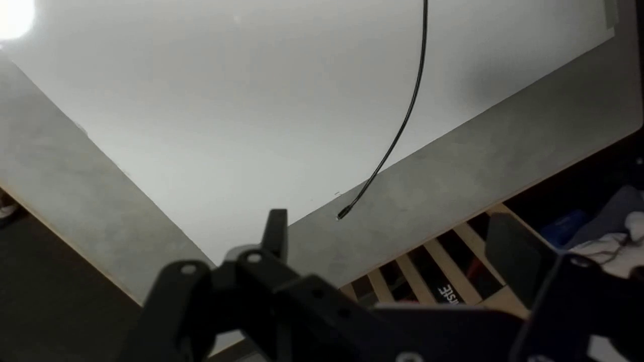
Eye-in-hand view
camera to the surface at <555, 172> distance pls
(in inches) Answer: 21.9 in from the camera.
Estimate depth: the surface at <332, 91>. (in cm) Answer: 43.8 cm, roughly.
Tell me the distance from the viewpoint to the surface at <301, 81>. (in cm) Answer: Somewhere near 42.7 cm.
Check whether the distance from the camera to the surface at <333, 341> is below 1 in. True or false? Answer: false
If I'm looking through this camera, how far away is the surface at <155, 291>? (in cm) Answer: Close to 9.7 cm.
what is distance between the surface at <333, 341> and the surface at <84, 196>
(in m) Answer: Around 0.473 m.
